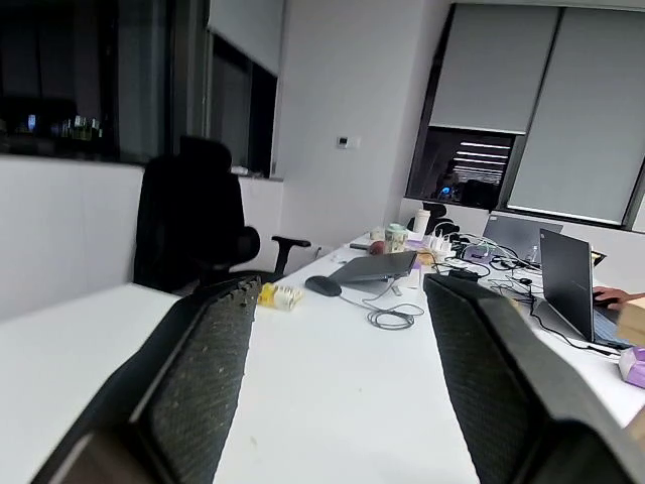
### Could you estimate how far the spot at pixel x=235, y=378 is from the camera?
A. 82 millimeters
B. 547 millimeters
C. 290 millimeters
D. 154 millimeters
A

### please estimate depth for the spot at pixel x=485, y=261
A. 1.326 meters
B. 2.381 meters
A

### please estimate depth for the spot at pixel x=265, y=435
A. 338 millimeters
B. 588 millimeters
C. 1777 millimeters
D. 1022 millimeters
A

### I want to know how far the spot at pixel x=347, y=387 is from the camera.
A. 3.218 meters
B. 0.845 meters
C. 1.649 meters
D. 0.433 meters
D

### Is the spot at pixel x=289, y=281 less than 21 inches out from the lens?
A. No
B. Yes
A

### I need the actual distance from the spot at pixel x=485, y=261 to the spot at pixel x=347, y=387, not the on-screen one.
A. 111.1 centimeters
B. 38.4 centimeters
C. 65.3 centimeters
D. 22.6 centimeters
A

